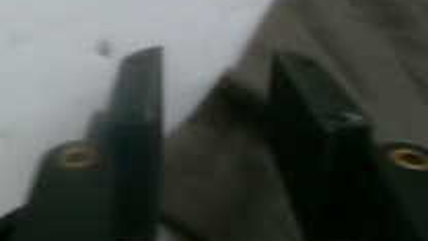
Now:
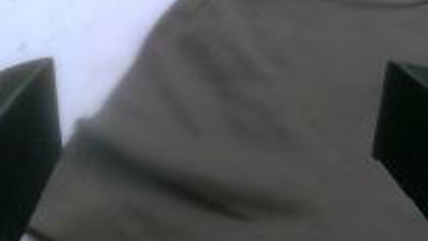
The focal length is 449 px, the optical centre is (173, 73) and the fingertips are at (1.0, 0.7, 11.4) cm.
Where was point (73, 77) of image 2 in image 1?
[197, 12]
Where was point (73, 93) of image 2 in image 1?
[200, 34]
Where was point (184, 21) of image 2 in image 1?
out of view
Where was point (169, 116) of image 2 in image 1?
[331, 69]
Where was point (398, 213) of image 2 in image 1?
out of view
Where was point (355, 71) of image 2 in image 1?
out of view
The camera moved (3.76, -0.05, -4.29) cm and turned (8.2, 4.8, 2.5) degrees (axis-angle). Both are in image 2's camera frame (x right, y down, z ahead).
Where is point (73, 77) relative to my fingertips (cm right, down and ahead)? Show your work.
In image 1: (197, 12)
Lens distortion: small
Without the rotation = (197, 12) rotated by (-8.2, -4.8, -2.5) degrees = (158, 77)
Disparity in x = 158 − 73 = 85 px
Pixels from centre = 158 − 173 = -15 px
Depth = (focal length × move right − pixels from centre × move ahead) / disparity = (449 × 3.76 − (-15) × (-4.29)) / 85 = (1688.24 − 64.35) / 85 = 1623.89 / 85 = 19.1 cm
Right of the camera = (x − centre x) × depth / focal length = (73 − 173) × 19.1 / 449 = -4.3 cm
Down from the camera = (y − centre y) × depth / focal length = (77 − 73) × 19.1 / 449 = 0.2 cm
Offset = (right, down, depth) − fingertips = (-4.3, 0.2, 19.1) − (1.0, 0.7, 11.4) = (-5.3, -0.5, 7.7) cm
Between the fingers? no
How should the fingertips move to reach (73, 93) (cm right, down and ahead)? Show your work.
In image 1: (200, 34)
Lens distortion: small
Without the rotation = (200, 34) rotated by (-8.2, -4.8, -2.5) degrees = (162, 98)
Disparity in x = 162 − 73 = 89 px
Pixels from centre = 162 − 173 = -11 px
Depth = (focal length × move right − pixels from centre × move ahead) / disparity = (449 × 3.76 − (-11) × (-4.29)) / 89 = (1688.24 − 47.19) / 89 = 1641.05 / 89 = 18.4 cm
Right of the camera = (x − centre x) × depth / focal length = (73 − 173) × 18.4 / 449 = -4.1 cm
Down from the camera = (y − centre y) × depth / focal length = (93 − 73) × 18.4 / 449 = 0.8 cm
Offset = (right, down, depth) − fingertips = (-4.1, 0.8, 18.4) − (1.0, 0.7, 11.4) = (-5.1, 0.1, 7.0) cm
Between the fingers? no
